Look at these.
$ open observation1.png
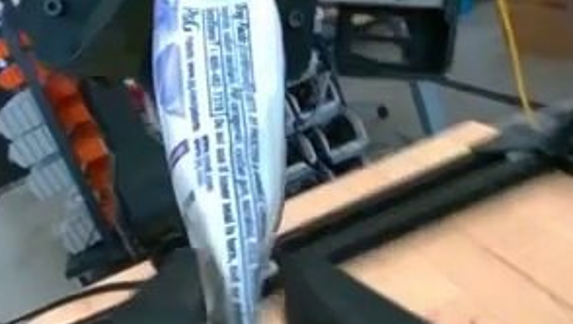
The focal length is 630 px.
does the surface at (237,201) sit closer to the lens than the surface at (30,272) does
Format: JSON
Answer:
{"value": true}
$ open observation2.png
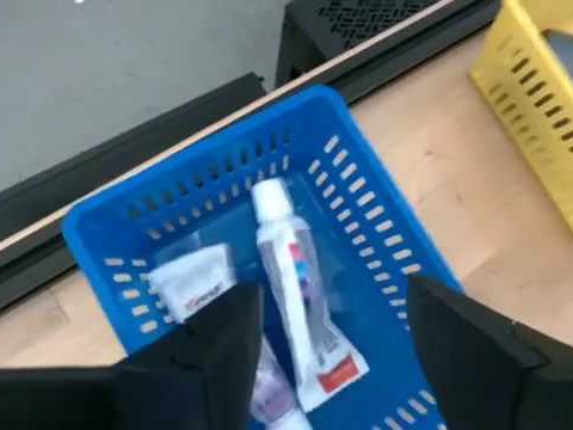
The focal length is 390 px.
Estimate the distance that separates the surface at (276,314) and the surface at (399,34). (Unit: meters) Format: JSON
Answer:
{"value_m": 0.16}
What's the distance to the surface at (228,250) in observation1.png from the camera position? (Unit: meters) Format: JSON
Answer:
{"value_m": 0.10}
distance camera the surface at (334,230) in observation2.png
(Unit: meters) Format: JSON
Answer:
{"value_m": 0.20}
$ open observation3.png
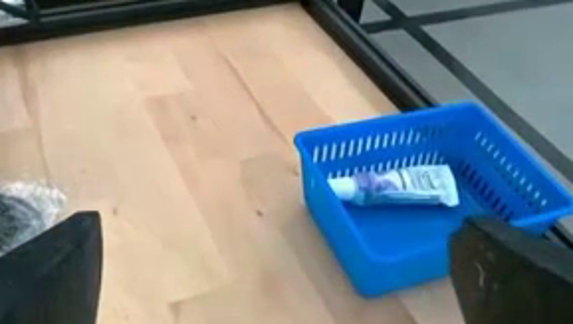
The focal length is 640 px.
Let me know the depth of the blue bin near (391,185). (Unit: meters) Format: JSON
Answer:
{"value_m": 0.47}
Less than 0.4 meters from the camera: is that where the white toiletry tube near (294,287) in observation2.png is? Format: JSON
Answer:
{"value": true}
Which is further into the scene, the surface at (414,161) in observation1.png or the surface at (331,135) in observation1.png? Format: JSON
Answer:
{"value": "surface at (331,135) in observation1.png"}
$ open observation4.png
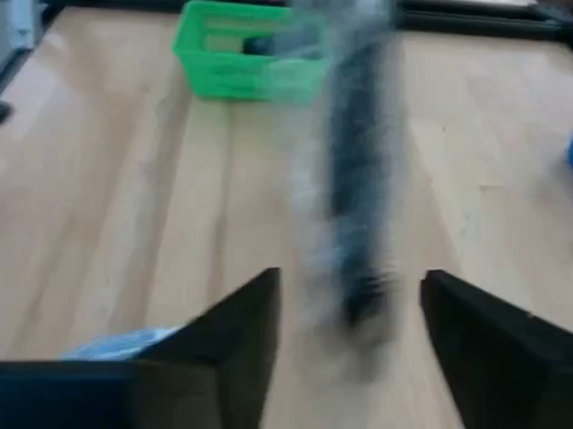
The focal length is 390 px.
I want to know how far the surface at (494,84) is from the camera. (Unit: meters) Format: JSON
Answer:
{"value_m": 0.47}
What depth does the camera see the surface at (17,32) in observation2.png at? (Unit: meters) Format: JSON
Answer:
{"value_m": 1.10}
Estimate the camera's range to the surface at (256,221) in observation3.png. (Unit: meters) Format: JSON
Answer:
{"value_m": 0.45}
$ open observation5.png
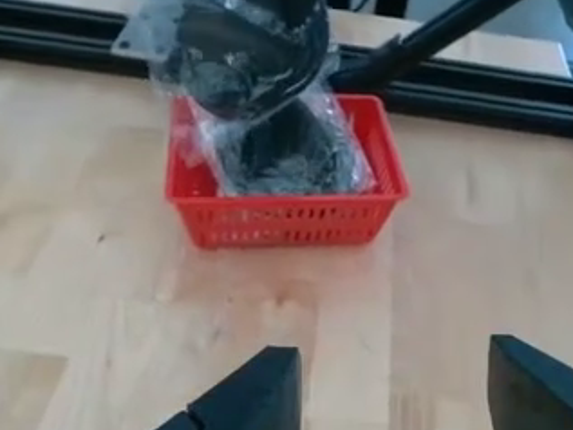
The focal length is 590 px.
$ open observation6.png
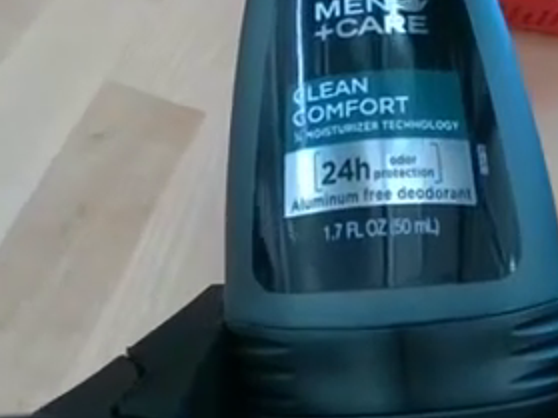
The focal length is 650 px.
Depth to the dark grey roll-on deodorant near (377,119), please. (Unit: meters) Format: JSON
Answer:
{"value_m": 0.08}
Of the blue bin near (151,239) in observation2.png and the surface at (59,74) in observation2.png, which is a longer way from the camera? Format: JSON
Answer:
{"value": "surface at (59,74) in observation2.png"}
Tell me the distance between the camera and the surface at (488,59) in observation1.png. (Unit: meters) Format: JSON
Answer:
{"value_m": 3.71}
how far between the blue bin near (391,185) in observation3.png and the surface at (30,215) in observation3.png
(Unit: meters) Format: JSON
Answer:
{"value_m": 0.25}
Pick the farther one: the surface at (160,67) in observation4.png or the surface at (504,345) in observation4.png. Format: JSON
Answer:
{"value": "surface at (160,67) in observation4.png"}
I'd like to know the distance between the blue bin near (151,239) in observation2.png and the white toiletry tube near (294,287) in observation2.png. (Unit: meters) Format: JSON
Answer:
{"value_m": 0.07}
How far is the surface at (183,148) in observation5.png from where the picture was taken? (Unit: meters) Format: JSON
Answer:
{"value_m": 0.40}
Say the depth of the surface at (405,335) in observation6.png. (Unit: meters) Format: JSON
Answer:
{"value_m": 0.07}
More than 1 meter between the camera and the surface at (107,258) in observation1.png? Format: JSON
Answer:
{"value": true}
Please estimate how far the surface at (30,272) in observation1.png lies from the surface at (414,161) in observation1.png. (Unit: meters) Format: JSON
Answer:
{"value_m": 2.57}
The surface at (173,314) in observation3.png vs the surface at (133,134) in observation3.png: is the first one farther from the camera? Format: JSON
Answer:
{"value": false}
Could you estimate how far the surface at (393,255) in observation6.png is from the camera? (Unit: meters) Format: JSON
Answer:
{"value_m": 0.08}
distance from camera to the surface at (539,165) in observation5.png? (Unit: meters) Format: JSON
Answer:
{"value_m": 0.49}
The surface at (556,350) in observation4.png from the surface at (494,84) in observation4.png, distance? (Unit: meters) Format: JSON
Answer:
{"value_m": 0.51}
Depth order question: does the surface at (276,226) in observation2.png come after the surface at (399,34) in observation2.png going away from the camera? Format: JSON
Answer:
{"value": false}
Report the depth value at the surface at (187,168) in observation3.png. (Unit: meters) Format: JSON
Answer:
{"value_m": 0.48}
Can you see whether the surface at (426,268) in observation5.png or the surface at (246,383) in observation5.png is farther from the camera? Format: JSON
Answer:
{"value": "surface at (426,268) in observation5.png"}
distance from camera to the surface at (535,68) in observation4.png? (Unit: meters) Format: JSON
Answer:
{"value_m": 0.51}
